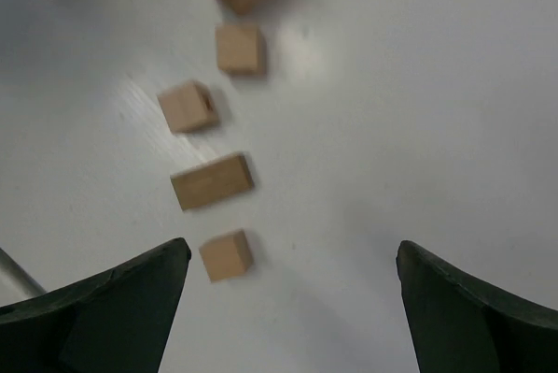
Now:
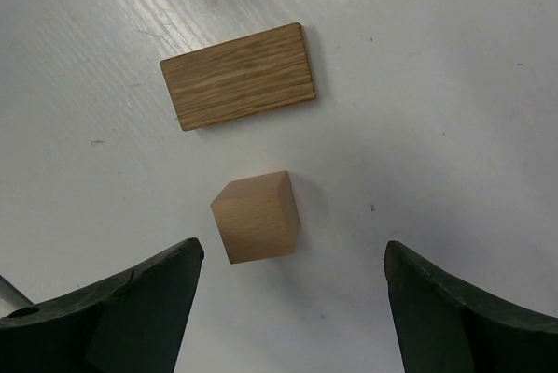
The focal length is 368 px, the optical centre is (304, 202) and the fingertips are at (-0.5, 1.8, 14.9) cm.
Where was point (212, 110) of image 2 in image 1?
[197, 198]
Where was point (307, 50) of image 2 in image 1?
[245, 164]
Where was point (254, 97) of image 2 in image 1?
[218, 190]
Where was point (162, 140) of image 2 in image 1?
[171, 218]
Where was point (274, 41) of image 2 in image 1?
[226, 162]
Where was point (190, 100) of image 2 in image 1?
[186, 194]
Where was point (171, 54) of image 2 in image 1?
[175, 172]
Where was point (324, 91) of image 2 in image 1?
[256, 183]
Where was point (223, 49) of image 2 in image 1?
[201, 167]
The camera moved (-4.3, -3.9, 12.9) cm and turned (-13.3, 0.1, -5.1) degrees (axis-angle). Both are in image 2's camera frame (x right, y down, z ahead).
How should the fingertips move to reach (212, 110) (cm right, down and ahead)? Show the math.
Same point in image 1: (197, 198)
Lens distortion: small, but the parallax is too slight for a reliable depth
Depth ~ 15.2 cm
Right of the camera = (x - centre x) * depth / focal length = (212 - 304) * 15.2 / 368 = -3.8 cm
Down from the camera = (y - centre y) * depth / focal length = (110 - 202) * 15.2 / 368 = -3.8 cm
Offset = (right, down, depth) - fingertips = (-3.8, -3.8, 15.2) - (-0.5, 1.8, 14.9) = (-3.3, -5.6, 0.3) cm
Between the fingers? no
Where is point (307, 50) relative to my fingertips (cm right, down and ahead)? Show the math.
Same point in image 1: (245, 164)
Lens distortion: small
Corrected for the turn = (245, 164) rotated by (13.3, -0.1, 5.1) degrees = (249, 68)
Disparity in x = 249 - 307 = -58 px
Pixels from centre = 249 - 304 = -55 px
Depth = (focal length * move right - pixels from centre * move ahead) / disparity = (368 * (-4.3) - (-55) * 12.9) / (-58) = (-1582.4 - (-709.5)) / (-58) = -872.9 / (-58) = 15.0 cm
Right of the camera = (x - centre x) * depth / focal length = (307 - 304) * 15.0 / 368 = 0.1 cm
Down from the camera = (y - centre y) * depth / focal length = (50 - 202) * 15.0 / 368 = -6.2 cm
Offset = (right, down, depth) - fingertips = (0.1, -6.2, 15.0) - (-0.5, 1.8, 14.9) = (0.6, -8.0, 0.1) cm
Between the fingers? no
